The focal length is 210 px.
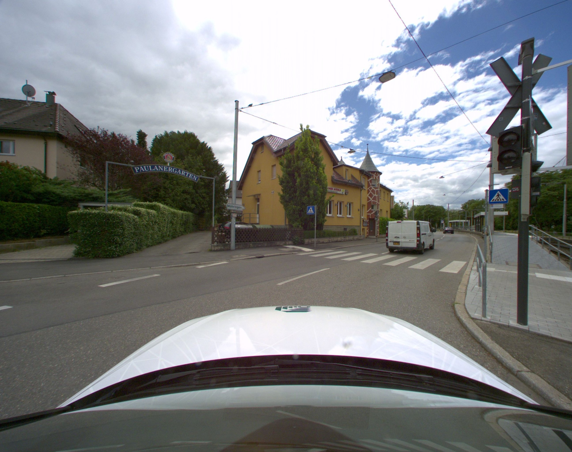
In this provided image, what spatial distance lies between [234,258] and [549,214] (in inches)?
2636

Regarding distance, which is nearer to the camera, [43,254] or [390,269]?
[390,269]

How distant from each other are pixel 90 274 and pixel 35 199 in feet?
26.6

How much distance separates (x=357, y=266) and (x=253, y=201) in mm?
16833

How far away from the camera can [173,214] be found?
1638cm

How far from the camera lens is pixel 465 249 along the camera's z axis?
48.1 feet

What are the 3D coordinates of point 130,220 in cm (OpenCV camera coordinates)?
(-750, -19, 1005)

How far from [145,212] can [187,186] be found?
12.3m

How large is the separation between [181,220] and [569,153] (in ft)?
73.9

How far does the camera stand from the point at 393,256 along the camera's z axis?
11335mm

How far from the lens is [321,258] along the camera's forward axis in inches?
422

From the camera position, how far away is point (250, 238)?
1362 centimetres

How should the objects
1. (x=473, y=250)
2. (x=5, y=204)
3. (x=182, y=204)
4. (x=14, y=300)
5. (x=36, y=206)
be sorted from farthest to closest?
(x=182, y=204) > (x=473, y=250) > (x=36, y=206) > (x=5, y=204) > (x=14, y=300)

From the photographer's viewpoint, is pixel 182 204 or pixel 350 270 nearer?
pixel 350 270

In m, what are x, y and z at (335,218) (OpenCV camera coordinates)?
(4.72, -0.59, 21.95)

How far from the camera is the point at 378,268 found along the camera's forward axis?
25.9ft

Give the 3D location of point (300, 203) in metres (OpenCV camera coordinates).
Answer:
(0.80, -1.58, 16.50)

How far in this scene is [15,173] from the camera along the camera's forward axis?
968cm

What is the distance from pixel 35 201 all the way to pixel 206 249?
8.67m

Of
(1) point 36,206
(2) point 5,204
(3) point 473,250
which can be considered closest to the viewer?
(2) point 5,204

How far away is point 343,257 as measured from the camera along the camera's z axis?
11141 millimetres

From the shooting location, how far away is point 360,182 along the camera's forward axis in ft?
79.9

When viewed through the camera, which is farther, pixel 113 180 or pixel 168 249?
pixel 113 180
